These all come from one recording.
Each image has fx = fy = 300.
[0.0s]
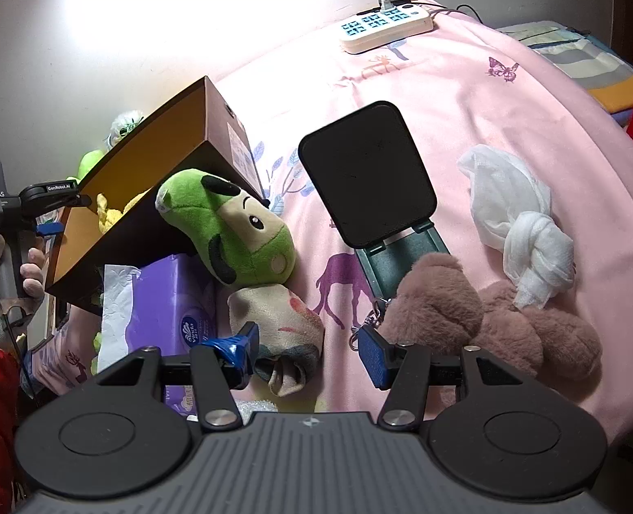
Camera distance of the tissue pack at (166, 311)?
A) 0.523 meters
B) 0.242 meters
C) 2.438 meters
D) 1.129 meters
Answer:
B
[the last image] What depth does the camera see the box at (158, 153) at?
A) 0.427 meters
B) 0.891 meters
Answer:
A
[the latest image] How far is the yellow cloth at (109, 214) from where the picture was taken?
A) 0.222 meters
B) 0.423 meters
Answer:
B
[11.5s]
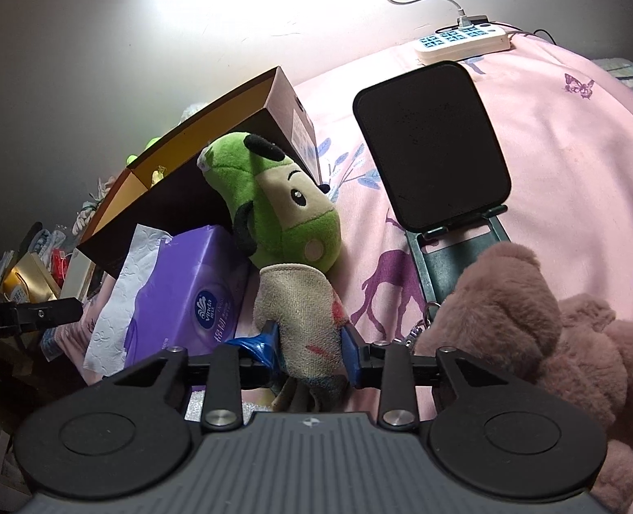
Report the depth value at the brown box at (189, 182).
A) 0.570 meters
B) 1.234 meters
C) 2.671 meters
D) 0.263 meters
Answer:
D
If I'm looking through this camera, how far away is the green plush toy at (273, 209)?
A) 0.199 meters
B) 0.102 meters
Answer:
A
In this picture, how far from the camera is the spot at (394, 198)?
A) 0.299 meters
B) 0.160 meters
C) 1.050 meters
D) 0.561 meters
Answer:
B
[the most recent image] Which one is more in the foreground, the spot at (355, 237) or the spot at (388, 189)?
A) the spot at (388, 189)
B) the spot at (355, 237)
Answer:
A
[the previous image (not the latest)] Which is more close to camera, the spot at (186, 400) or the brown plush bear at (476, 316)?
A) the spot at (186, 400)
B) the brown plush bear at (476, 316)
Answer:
B
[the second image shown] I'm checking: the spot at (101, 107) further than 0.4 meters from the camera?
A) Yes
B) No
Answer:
A
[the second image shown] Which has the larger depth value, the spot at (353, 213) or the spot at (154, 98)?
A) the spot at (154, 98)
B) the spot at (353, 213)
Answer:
A
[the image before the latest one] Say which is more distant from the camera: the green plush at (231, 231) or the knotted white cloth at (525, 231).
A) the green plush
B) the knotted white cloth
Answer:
A
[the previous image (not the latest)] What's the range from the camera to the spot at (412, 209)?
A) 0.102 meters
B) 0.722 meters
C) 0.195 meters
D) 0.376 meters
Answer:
C
